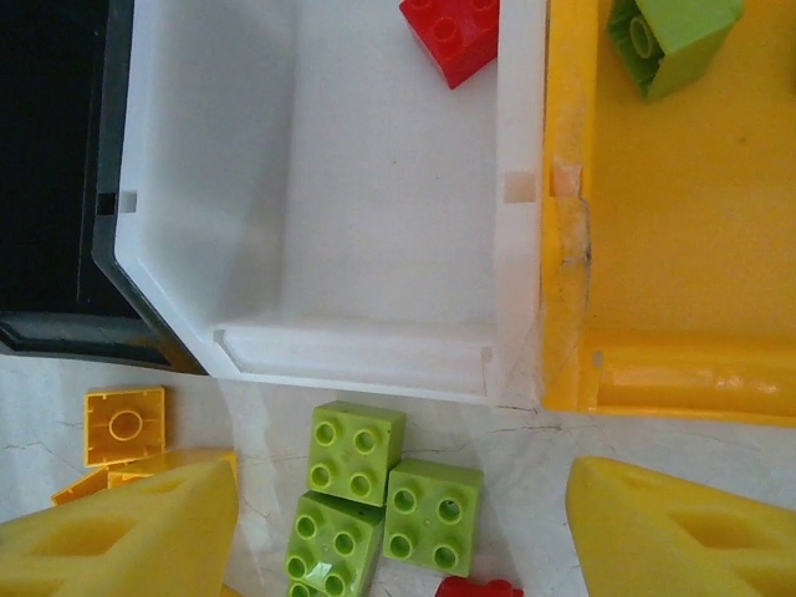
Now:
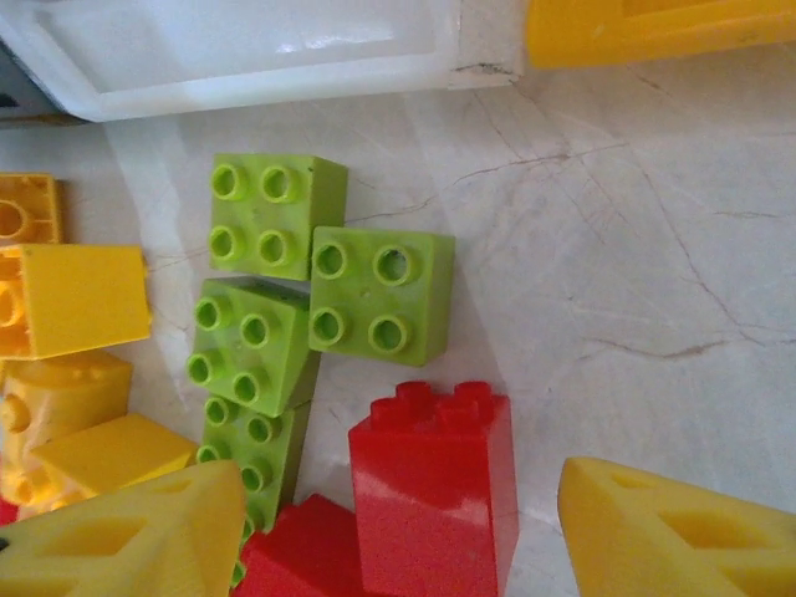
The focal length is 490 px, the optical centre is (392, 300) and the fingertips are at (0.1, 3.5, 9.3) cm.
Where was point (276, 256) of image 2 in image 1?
[363, 491]
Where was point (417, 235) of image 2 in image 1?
[465, 488]
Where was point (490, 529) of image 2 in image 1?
out of view
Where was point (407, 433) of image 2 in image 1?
out of view
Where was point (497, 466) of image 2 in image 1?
out of view
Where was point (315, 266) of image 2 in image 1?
[391, 502]
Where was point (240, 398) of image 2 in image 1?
[329, 592]
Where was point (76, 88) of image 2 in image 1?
[223, 368]
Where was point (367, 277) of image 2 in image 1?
[430, 514]
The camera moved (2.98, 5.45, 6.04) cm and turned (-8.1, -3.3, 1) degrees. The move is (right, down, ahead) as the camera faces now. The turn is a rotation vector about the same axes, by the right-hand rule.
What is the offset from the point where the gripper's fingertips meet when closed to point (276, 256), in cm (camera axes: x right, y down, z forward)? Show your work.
In image 1: (363, 491)
Lens distortion: small
Without the rotation = (363, 491) rotated by (8.1, 3.3, -1) degrees = (395, 415)
Shift in y = 415 − 256 = 159 px
Pixels from centre = 415 − 300 = 115 px
Depth = (focal length × move down − pixels from centre × move ahead) ÷ shift = (490 × 5.45 − 115 × 6.04) ÷ 159 = (2670.5 − 694.6) ÷ 159 = 1975.9 ÷ 159 = 12.4 cm
Right of the camera = (x − centre x) × depth ÷ focal length = (276 − 392) × 12.4 ÷ 490 = -2.9 cm
Down from the camera = (y − centre y) × depth ÷ focal length = (256 − 300) × 12.4 ÷ 490 = -1.1 cm
Offset = (right, down, depth) − fingertips = (-2.9, -1.1, 12.4) − (0.1, 3.5, 9.3) = (-3.0, -4.6, 3.1) cm
If I closed now, would that point be between the fingertips? no
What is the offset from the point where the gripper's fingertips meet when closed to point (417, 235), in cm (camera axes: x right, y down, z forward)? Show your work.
In image 1: (465, 488)
Lens distortion: small
Without the rotation = (465, 488) rotated by (8.1, 3.3, -1) degrees = (493, 412)
Shift in y = 412 − 235 = 177 px
Pixels from centre = 412 − 300 = 112 px
Depth = (focal length × move down − pixels from centre × move ahead) ÷ shift = (490 × 5.45 − 112 × 6.04) ÷ 177 = (2670.5 − 676.48) ÷ 177 = 1994.02 ÷ 177 = 11.3 cm
Right of the camera = (x − centre x) × depth ÷ focal length = (417 − 392) × 11.3 ÷ 490 = 0.6 cm
Down from the camera = (y − centre y) × depth ÷ focal length = (235 − 300) × 11.3 ÷ 490 = -1.5 cm
Offset = (right, down, depth) − fingertips = (0.6, -1.5, 11.3) − (0.1, 3.5, 9.3) = (0.5, -5.0, 2.0) cm
If I closed now, would that point be between the fingertips? no
